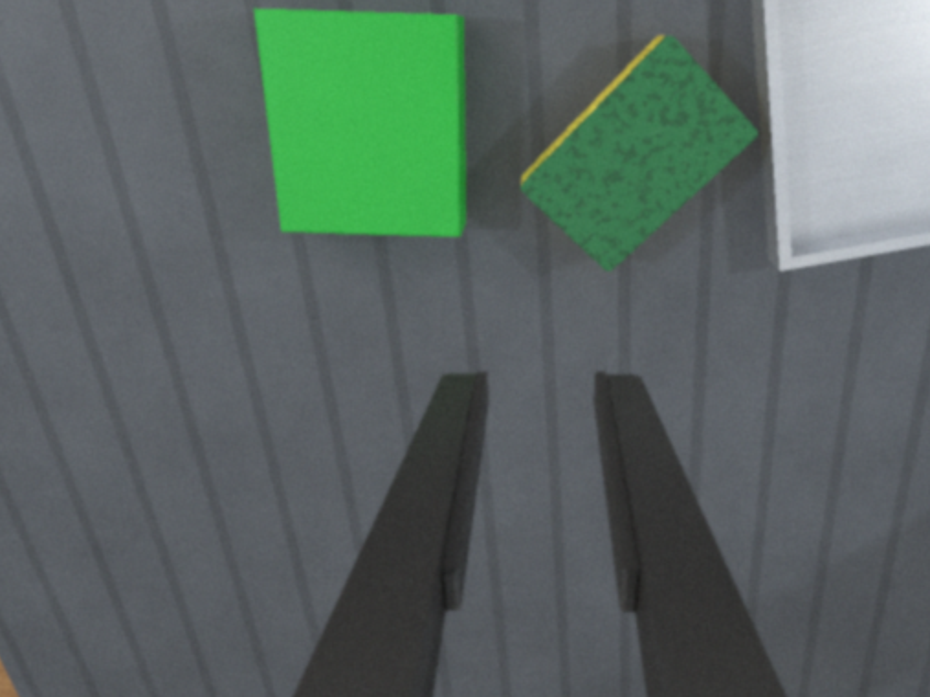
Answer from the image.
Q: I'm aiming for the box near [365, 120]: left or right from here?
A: Left.
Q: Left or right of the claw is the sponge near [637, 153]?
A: Right.
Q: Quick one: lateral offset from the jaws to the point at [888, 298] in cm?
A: Right: 17.8 cm.
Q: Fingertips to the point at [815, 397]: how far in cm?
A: 29.8 cm.
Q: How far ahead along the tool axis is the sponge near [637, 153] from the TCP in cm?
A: 19.4 cm.
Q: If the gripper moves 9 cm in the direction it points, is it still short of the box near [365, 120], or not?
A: Yep.
